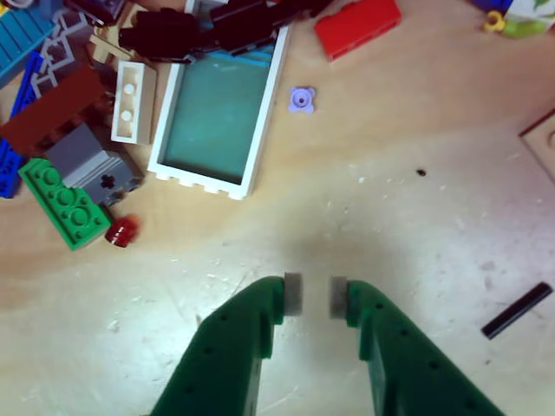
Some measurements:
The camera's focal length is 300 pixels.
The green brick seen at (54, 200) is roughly 1.0 in across.
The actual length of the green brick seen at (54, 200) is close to 2.2 in.
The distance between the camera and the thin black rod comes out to 5.9 in.
